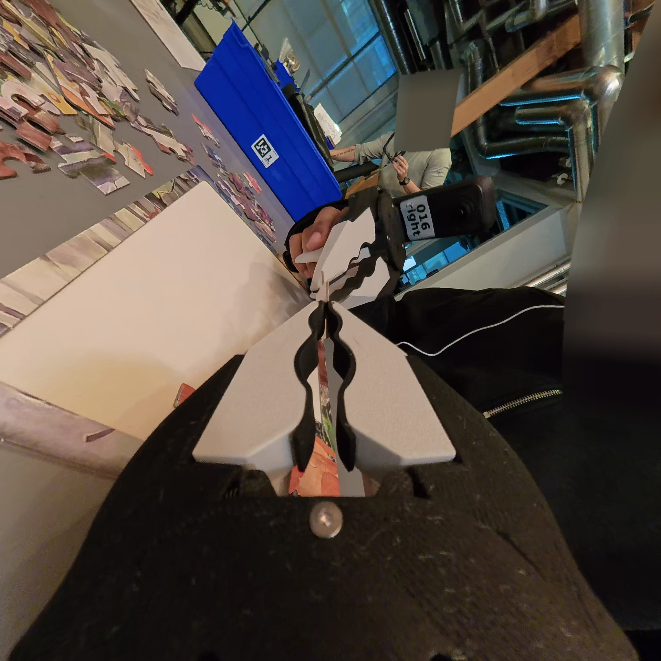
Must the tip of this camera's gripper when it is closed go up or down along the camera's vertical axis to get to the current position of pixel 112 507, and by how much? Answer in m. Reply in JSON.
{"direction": "down", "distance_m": 0.050}

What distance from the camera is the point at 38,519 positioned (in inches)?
3.12

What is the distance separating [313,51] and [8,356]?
6606 millimetres

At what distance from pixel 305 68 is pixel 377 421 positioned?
6.58m

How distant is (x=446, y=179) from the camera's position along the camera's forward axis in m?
4.48

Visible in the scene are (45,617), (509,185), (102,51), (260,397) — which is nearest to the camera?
(45,617)

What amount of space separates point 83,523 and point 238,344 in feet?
0.40

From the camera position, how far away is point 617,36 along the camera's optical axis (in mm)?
1817

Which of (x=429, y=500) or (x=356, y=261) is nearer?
(x=429, y=500)

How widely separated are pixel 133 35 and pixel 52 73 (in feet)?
0.80

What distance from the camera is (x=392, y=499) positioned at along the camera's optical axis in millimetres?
56

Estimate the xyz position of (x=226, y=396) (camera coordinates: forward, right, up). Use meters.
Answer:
(0.080, -0.030, -0.019)

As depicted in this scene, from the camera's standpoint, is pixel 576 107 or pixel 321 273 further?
pixel 576 107

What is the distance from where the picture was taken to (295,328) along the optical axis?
0.11 metres

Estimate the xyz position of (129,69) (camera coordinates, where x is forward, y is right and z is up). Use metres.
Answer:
(0.274, -0.198, 0.258)

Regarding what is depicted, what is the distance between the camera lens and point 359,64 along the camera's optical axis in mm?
4939

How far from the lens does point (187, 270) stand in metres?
0.19

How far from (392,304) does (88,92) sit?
0.41m

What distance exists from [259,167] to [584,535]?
61.6 cm

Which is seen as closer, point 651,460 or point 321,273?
point 321,273

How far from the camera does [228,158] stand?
0.39m

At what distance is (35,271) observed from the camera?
111 mm

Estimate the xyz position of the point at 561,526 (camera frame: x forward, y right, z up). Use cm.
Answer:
(21.8, 18.1, -15.4)

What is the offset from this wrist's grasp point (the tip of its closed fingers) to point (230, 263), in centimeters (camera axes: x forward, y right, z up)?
(9.2, -8.8, 4.5)

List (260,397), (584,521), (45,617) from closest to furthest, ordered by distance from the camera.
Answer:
1. (45,617)
2. (260,397)
3. (584,521)

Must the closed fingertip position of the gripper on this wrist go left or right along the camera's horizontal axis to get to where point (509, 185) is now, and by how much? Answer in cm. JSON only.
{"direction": "right", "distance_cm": 219.7}

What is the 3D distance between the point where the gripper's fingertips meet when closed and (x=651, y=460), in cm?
28.6
